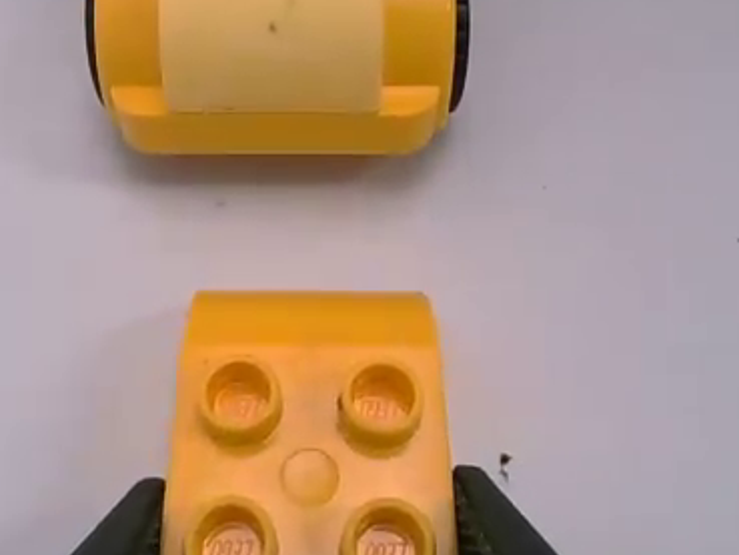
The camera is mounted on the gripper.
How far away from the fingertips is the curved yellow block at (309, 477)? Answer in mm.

12 mm

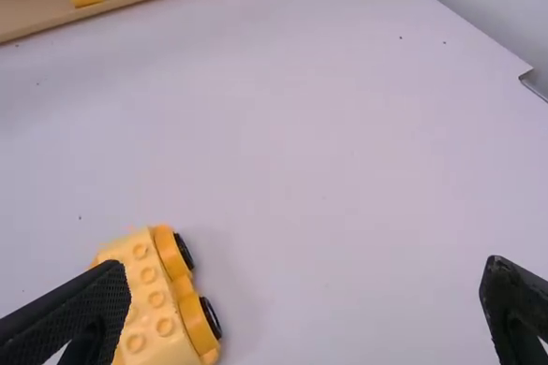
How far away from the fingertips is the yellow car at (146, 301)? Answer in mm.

146 mm

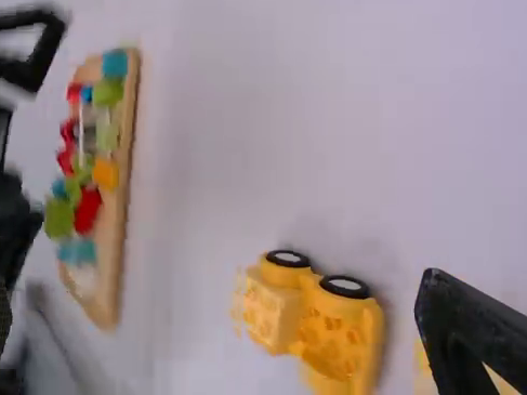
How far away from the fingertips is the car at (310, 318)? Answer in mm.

177 mm

